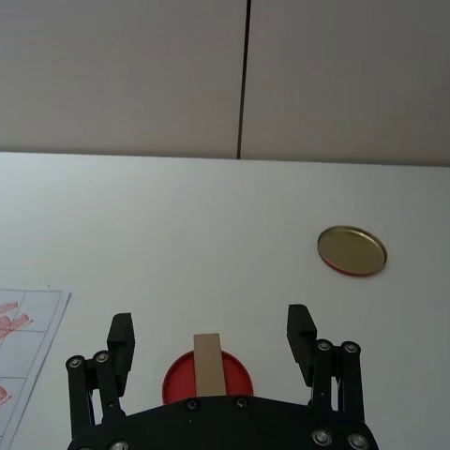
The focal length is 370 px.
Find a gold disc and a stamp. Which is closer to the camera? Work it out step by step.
Gold disc: at (352, 250), depth ≈ 34.7 cm
Stamp: at (207, 361), depth ≈ 23.7 cm
Compare the depths: 23.7 < 34.7
Closer: stamp
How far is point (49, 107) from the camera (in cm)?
44.0
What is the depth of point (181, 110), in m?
0.427
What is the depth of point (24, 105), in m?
0.440
